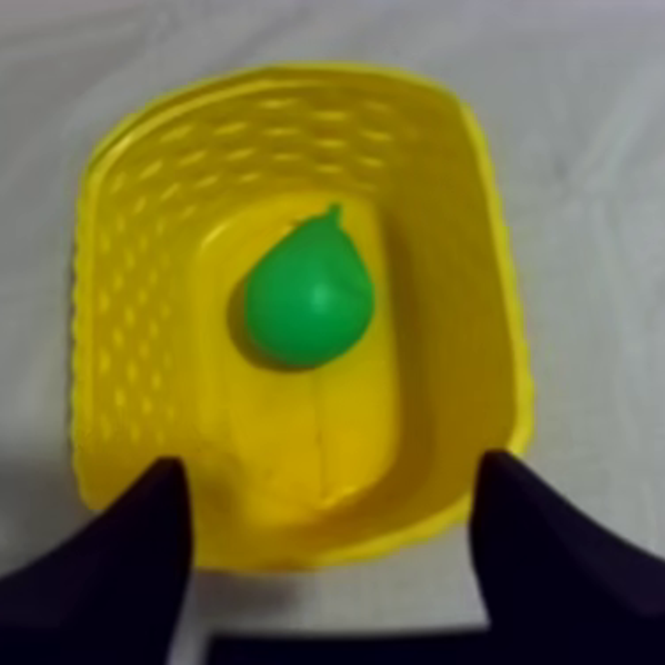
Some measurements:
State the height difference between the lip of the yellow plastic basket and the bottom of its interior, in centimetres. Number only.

11.0

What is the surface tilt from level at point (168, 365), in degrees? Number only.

69

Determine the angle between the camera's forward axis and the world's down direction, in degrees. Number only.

18

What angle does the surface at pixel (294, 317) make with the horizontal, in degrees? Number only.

38

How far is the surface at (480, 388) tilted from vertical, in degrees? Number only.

14

